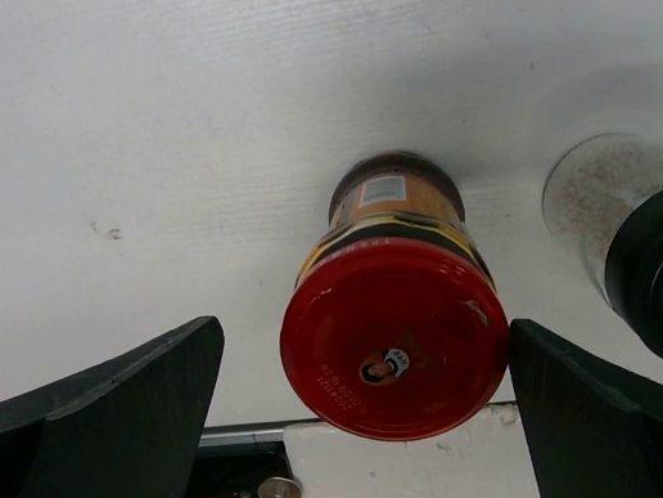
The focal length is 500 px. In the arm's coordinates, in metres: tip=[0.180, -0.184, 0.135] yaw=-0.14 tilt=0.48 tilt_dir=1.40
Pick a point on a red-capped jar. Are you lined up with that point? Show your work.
Red-capped jar: at (395, 333)
Going straight down, the gripper lands at: (364, 327)
Offset right in the image ≈ 0.009 m
Offset up in the image ≈ 0.006 m
Image right, in the arm's axes = (cos(yaw), sin(yaw)) = (cos(-0.14), sin(-0.14)) = (0.990, -0.140)
Image up, in the arm's axes = (-sin(yaw), cos(yaw)) = (0.140, 0.990)
Move = offset right · image right + offset up · image up = 0.009 · (0.990, -0.140) + 0.006 · (0.140, 0.990) = (0.010, 0.005) m
Target = tip + move = (0.180, -0.184) + (0.010, 0.005) = (0.190, -0.179) m
Distance to move = √(0.010² + 0.005²) = 0.011 m
Lined up (within 0.02 m)? 0.011 < 0.02, so yes
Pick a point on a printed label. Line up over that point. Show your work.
Printed label: at (383, 188)
Going straight down, the gripper lands at: (364, 327)
Offset right in the image ≈ 0.006 m
Offset up in the image ≈ 0.027 m
Image right, in the arm's axes = (cos(yaw), sin(yaw)) = (cos(-0.14), sin(-0.14)) = (0.990, -0.140)
Image up, in the arm's axes = (-sin(yaw), cos(yaw)) = (0.140, 0.990)
Move = offset right · image right + offset up · image up = 0.006 · (0.990, -0.140) + 0.027 · (0.140, 0.990) = (0.010, 0.026) m
Target = tip + move = (0.180, -0.184) + (0.010, 0.026) = (0.190, -0.158) m
Distance to move = √(0.010² + 0.026²) = 0.028 m
Lined up before moving (within 0.02 m)? 0.028 ≥ 0.02, so no
